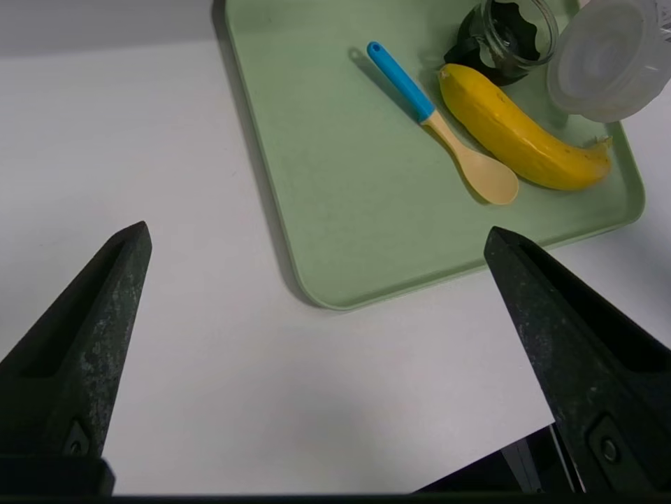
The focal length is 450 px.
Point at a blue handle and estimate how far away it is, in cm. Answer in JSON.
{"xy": [377, 53], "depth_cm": 35.9}
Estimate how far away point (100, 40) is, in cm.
31.8
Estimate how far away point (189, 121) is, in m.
0.326
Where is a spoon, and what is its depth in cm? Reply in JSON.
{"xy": [493, 179], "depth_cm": 38.8}
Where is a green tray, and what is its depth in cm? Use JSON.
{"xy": [386, 225], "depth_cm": 35.7}
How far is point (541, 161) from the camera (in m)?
0.378
